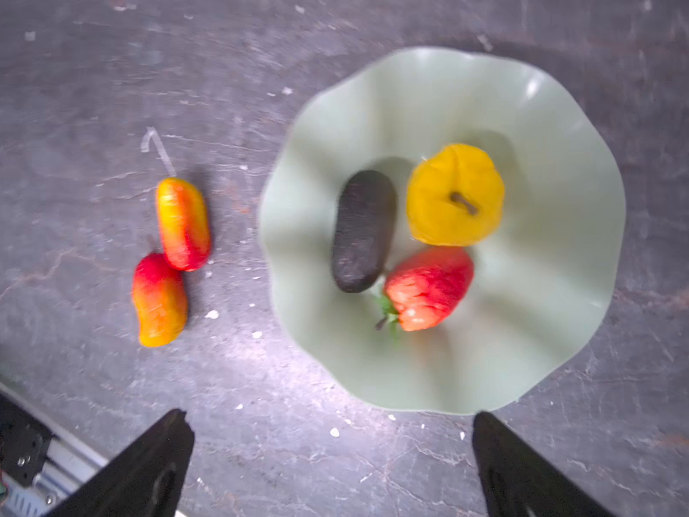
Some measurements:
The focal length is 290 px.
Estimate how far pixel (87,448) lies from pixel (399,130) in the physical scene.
18 inches
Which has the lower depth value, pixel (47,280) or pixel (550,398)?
Pixel (550,398)
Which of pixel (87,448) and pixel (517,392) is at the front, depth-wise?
Pixel (517,392)
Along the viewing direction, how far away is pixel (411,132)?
9 inches
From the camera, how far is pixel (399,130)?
9 inches
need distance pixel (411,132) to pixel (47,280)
17 inches
